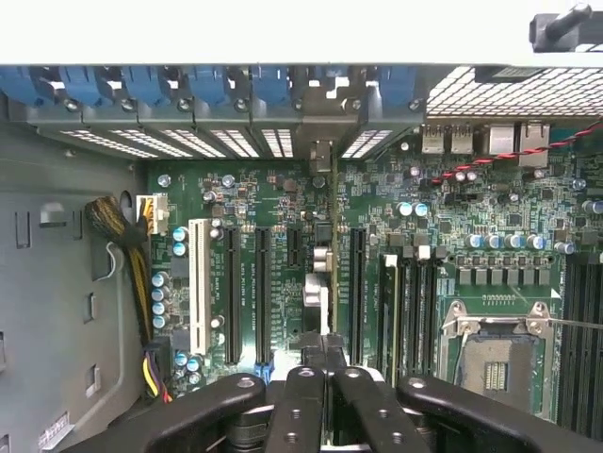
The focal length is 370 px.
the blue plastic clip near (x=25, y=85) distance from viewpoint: 4.7 in
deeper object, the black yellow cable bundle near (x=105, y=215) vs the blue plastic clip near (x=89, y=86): The black yellow cable bundle
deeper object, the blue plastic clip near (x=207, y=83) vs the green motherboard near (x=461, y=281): The green motherboard
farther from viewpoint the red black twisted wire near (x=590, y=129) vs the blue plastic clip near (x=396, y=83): The red black twisted wire
